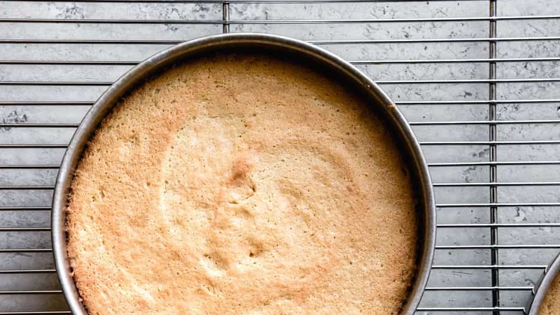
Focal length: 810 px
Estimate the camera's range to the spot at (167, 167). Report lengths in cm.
roughly 44.1 centimeters
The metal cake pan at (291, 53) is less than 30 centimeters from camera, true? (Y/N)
N
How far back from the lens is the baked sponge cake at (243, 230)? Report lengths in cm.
roughly 44.1 centimeters
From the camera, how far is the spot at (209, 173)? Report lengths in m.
roughly 0.442 meters
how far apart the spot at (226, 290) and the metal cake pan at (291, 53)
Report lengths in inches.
roughly 5.3 inches
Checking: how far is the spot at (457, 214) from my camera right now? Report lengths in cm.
roughly 49.8 centimeters
